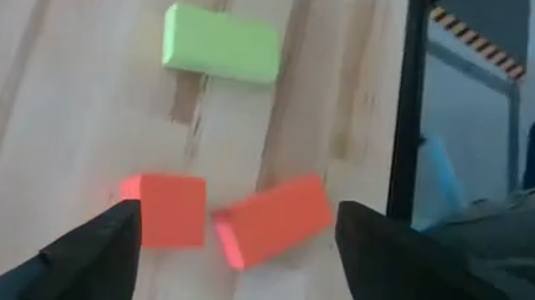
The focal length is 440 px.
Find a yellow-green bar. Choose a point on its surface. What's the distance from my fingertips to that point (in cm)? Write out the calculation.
Where the fingertips would meet: at (248, 223), depth ≈ 11.0 cm
Yellow-green bar: at (223, 43), depth ≈ 22.1 cm
Forward = object depth - fingertip depth = 22.1 - 11.0 = 11.1 cm
Right of the fingertips ≈ -0.2 cm
Down from the fingertips ≈ -7.2 cm
Straight-line distance = √(forward² + right² + down²) = √(11.1² + (-0.2)² + (-7.2)²) = 13.2 cm
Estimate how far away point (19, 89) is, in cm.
18.8
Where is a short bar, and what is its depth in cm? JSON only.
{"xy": [275, 220], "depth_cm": 21.3}
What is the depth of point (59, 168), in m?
0.19
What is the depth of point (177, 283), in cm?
20.4
